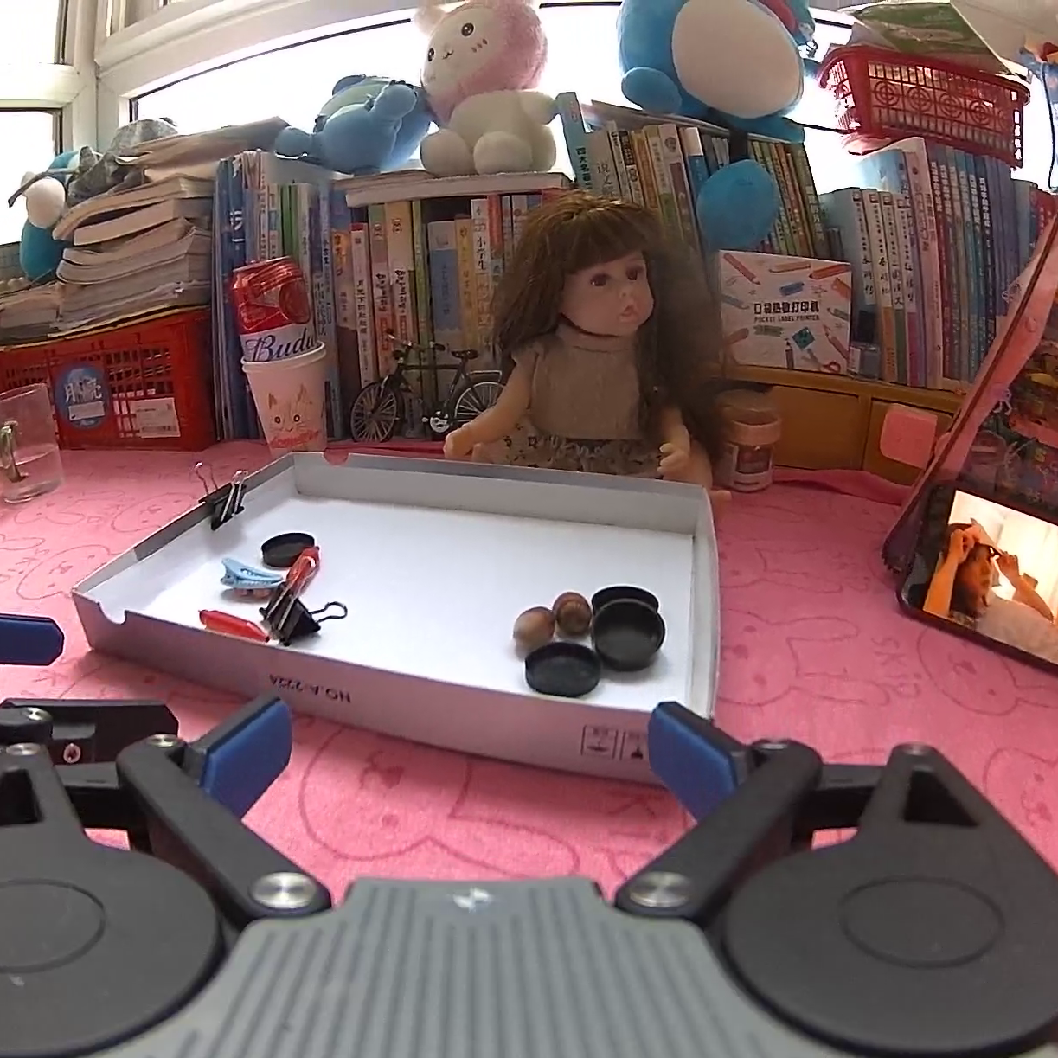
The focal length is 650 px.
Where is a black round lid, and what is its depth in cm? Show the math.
Position in the image: (567, 670)
Opposite edges: (525, 669), (599, 669)
Size in pixels = 599 - 525 = 74 px
Actual size ≈ 3.3 cm
Distance = focal length · actual size / size in pixels = 650 · 3.3 / 74 = 29.0 cm
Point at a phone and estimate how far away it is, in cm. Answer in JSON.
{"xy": [1003, 587], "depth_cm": 26.9}
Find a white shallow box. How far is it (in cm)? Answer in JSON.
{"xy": [432, 552], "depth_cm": 38.9}
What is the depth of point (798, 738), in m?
0.24
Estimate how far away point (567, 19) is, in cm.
53.2
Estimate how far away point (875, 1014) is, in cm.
3.4
